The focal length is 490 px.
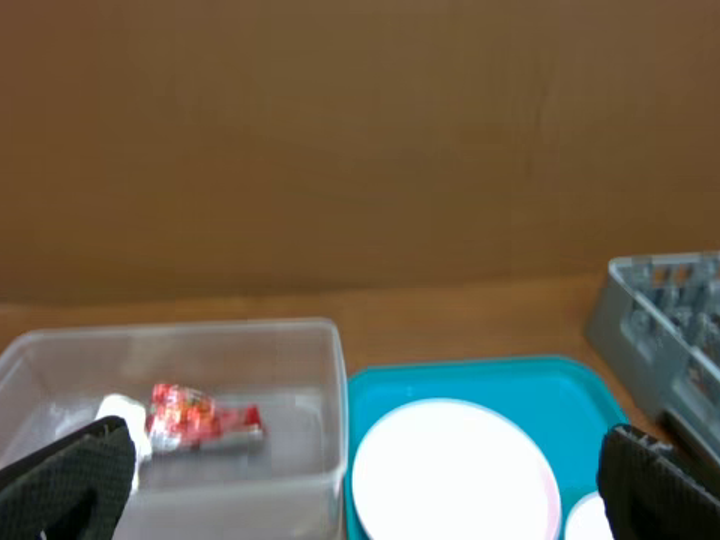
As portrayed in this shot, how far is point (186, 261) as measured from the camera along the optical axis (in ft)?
2.251

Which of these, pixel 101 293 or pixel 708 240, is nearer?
pixel 101 293

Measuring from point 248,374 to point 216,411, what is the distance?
51 mm

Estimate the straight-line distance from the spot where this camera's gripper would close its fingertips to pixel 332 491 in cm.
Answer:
31.0

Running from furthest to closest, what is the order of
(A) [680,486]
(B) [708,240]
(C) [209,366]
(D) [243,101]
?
(B) [708,240], (D) [243,101], (C) [209,366], (A) [680,486]

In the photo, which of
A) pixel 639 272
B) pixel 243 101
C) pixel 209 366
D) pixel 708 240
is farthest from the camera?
pixel 708 240

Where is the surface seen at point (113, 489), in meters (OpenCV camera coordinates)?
(-0.045, 0.040, 0.089)

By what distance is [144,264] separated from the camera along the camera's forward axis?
0.684m

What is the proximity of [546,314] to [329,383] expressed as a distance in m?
0.357

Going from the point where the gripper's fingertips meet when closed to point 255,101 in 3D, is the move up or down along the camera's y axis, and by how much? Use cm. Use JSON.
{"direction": "up", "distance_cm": 23.2}

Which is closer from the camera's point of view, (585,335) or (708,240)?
(585,335)

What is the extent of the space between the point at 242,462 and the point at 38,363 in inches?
8.80

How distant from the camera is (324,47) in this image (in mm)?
547

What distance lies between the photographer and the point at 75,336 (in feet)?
1.565

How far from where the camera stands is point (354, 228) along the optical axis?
0.680 m

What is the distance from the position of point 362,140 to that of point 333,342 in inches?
10.66

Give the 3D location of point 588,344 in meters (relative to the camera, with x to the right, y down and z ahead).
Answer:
(0.303, 0.098, 0.637)

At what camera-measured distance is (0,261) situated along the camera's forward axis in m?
0.666

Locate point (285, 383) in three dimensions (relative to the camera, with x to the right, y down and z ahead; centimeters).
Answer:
(-8.2, 12.6, 54.2)

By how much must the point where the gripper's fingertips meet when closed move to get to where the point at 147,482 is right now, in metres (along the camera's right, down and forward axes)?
(-0.199, 0.165, 0.361)

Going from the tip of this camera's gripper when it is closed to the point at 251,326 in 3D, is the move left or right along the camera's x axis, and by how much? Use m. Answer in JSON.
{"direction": "left", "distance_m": 0.111}

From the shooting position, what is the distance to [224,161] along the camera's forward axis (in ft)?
2.002

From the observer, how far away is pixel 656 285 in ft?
2.077

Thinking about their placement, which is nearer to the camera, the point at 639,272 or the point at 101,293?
the point at 639,272

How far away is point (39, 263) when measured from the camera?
2.199 feet

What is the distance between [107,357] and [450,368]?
1.222 ft

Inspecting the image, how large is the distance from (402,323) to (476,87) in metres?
0.317
